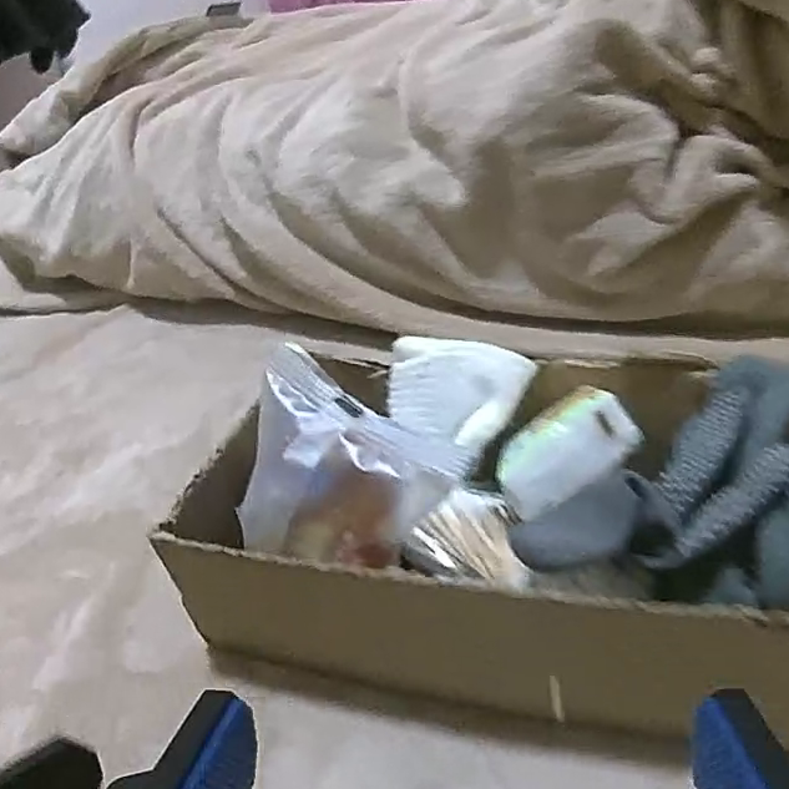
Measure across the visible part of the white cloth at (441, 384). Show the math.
Physical size ≈ 5.4 cm
Opposite edges: (392, 359), (511, 421)
Size in the image = √((511 − 392)² + (421 − 359)²) = 134 px
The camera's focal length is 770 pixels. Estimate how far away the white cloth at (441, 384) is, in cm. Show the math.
Depth = focal length × physical size ÷ size in the image = 770 × 5.4 ÷ 134 = 31.0 cm
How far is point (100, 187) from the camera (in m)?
0.580
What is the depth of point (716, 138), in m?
0.376
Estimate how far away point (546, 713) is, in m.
0.245
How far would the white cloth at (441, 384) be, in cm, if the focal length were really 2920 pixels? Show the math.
Depth = focal length × physical size ÷ size in the image = 2920 × 5.4 ÷ 134 = 117.7 cm
